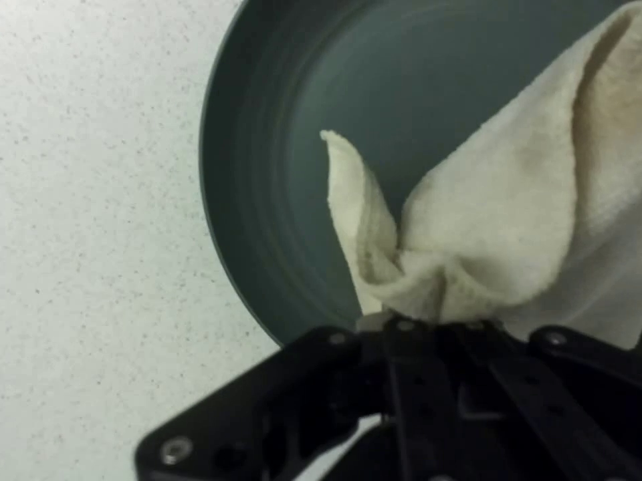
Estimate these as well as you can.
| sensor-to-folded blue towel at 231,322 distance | not found |
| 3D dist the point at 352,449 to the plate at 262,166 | 196 millimeters |
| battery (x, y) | not found |
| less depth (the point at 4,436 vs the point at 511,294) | the point at 511,294 |
